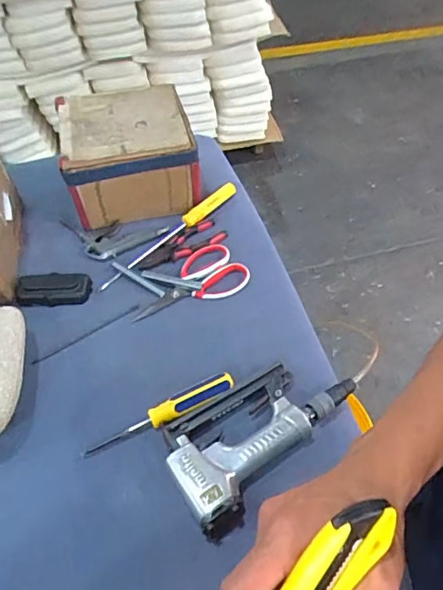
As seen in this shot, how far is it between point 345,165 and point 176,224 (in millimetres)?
1529

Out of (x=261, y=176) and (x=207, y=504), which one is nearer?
(x=207, y=504)

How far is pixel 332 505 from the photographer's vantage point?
0.279m

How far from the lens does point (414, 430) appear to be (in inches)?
12.30

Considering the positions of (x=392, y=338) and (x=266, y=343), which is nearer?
(x=266, y=343)

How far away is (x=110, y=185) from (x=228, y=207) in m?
0.206

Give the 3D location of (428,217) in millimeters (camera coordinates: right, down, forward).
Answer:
(810, -302, 1856)

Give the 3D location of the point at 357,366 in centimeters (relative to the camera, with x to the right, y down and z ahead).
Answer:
(43.2, 22.8, 150.8)

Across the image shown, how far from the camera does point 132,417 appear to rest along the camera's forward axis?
1.951ft

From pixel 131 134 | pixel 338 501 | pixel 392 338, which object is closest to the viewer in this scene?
pixel 338 501

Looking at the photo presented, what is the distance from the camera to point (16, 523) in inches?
21.13

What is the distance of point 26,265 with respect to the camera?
0.750 m

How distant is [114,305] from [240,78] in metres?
1.403

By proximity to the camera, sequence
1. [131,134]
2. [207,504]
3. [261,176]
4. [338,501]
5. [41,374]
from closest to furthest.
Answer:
[338,501], [207,504], [41,374], [131,134], [261,176]

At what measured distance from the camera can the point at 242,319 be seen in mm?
702

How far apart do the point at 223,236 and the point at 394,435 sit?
52.2cm

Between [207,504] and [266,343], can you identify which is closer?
[207,504]

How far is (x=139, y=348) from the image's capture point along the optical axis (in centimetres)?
65.8

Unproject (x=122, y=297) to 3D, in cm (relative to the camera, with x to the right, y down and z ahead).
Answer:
(-15.1, 0.4, 72.2)

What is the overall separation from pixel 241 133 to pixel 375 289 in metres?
0.889

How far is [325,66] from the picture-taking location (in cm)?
222.1

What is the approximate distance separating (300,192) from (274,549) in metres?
1.857

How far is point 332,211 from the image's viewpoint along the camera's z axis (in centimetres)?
190.9
